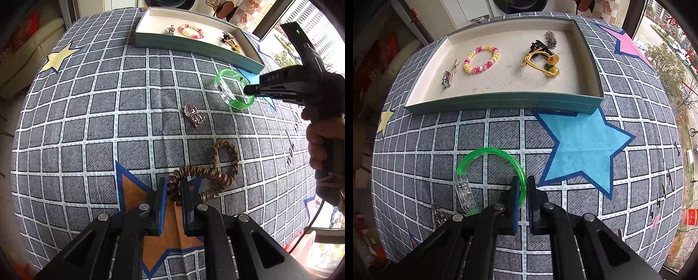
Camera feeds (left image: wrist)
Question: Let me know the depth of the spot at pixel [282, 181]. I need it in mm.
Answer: The camera is 186 mm from the spot at pixel [282, 181].

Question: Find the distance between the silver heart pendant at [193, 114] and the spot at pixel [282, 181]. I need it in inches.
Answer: Looks like 8.4 in.

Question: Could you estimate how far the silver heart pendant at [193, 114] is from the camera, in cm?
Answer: Roughly 17.2 cm.

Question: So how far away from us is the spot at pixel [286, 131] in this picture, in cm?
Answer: The camera is 22.0 cm from the spot at pixel [286, 131].

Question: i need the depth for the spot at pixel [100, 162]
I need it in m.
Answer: Depth: 0.140 m.

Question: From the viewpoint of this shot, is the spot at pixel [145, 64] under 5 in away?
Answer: No

